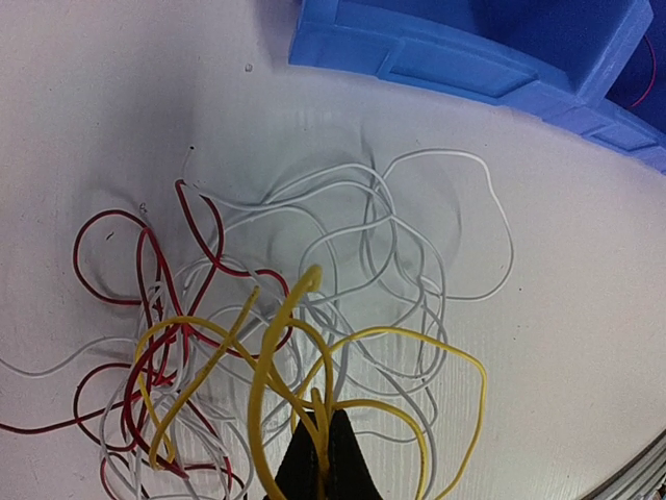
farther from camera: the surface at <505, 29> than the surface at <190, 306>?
yes
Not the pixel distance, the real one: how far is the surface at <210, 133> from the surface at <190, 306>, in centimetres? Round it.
8
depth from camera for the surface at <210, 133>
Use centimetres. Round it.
15
